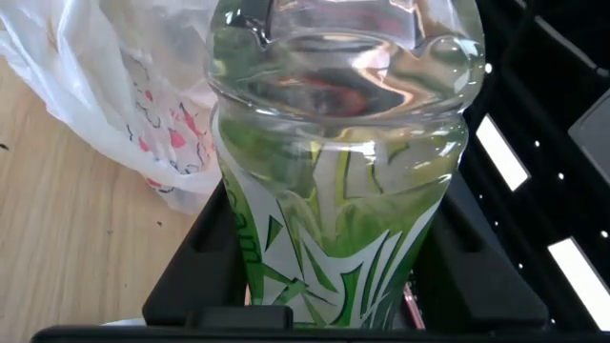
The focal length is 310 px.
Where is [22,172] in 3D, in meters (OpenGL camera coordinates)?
(-0.167, -0.001, -0.183)

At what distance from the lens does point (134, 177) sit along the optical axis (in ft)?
0.94

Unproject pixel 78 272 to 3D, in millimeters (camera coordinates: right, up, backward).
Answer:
(-142, -64, -196)

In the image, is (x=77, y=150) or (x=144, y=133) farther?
(x=144, y=133)

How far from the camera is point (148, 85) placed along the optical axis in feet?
1.18

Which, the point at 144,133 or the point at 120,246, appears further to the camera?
the point at 144,133

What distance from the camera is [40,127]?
0.21m

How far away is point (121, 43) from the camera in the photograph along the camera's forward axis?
0.32 m

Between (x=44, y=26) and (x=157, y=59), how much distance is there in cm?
20.0

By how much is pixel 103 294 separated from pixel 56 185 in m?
0.08

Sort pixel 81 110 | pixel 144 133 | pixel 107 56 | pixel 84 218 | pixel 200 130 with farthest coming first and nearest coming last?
pixel 200 130, pixel 144 133, pixel 107 56, pixel 84 218, pixel 81 110

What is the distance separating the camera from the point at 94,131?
0.575 feet

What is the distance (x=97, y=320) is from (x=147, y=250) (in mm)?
74

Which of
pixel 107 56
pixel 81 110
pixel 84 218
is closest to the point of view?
pixel 81 110

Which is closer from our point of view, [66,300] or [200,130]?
[66,300]

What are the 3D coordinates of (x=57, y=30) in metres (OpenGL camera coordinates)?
(-0.156, 0.089, -0.197)

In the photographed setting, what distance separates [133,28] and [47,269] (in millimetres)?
256

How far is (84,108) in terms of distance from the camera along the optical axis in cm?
17.4

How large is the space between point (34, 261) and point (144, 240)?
0.10 meters

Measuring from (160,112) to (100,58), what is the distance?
12.3 cm

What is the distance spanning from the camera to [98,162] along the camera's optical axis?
24.8 cm

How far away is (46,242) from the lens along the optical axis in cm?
18.3

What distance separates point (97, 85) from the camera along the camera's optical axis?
0.24 metres
